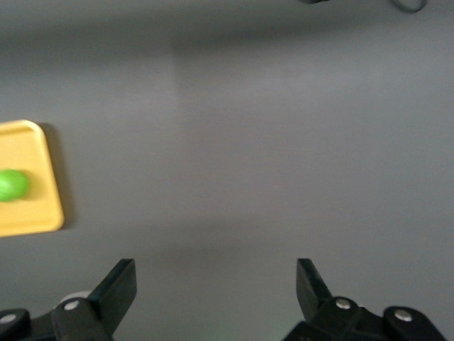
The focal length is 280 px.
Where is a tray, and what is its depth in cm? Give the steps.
Pixel: (42, 177)
Edges: (31, 122), (31, 232)
Span in the image = 232 - 122 = 110 px
Real span: about 27.1 cm
Depth = focal length * real span / span in the image = 280 * 27.1 / 110 = 69.0 cm
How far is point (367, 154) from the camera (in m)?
0.595
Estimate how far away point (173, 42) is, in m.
0.598
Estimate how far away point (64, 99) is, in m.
0.640
